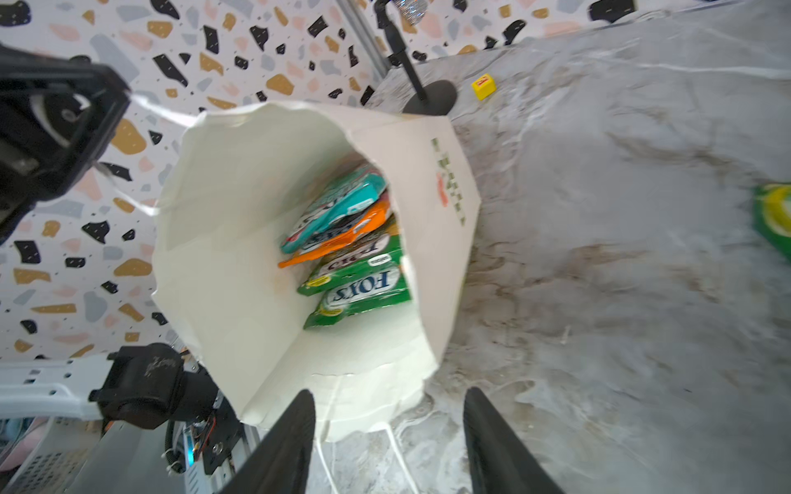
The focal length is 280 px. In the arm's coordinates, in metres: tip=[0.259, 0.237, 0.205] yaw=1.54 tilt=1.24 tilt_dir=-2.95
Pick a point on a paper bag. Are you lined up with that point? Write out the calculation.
Paper bag: at (215, 256)
Spot straight below the gripper: (515, 453)
Offset right in the picture: about -0.161 m
Offset up in the picture: about 0.119 m
Picture right, in the arm's axes = (cos(yaw), sin(yaw)) = (cos(1.54), sin(1.54)) = (0.031, 1.000)
Picture up, in the arm's axes = (-sin(yaw), cos(yaw)) = (-1.000, 0.031)
Move = offset right * picture right + offset up * picture up = -0.161 * (0.031, 1.000) + 0.119 * (-1.000, 0.031) = (-0.124, -0.157) m
Goal = tip + move = (0.259, 0.237) + (-0.124, -0.157) = (0.135, 0.080) m
Length of the move = sqrt((-0.124)^2 + (-0.157)^2) = 0.200 m
Lined up (within 0.02 m)? 0.200 >= 0.02, so no
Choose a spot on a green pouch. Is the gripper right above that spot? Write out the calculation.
Green pouch: at (377, 290)
Spot straight below the gripper: (515, 453)
Offset right in the picture: about -0.089 m
Offset up in the picture: about 0.132 m
Picture right, in the arm's axes = (cos(yaw), sin(yaw)) = (cos(1.54), sin(1.54)) = (0.031, 1.000)
Picture up, in the arm's axes = (-sin(yaw), cos(yaw)) = (-1.000, 0.031)
Move = offset right * picture right + offset up * picture up = -0.089 * (0.031, 1.000) + 0.132 * (-1.000, 0.031) = (-0.135, -0.085) m
Goal = tip + move = (0.259, 0.237) + (-0.135, -0.085) = (0.124, 0.152) m
Length of the move = sqrt((-0.135)^2 + (-0.085)^2) = 0.160 m
Lined up (within 0.02 m)? 0.160 >= 0.02, so no
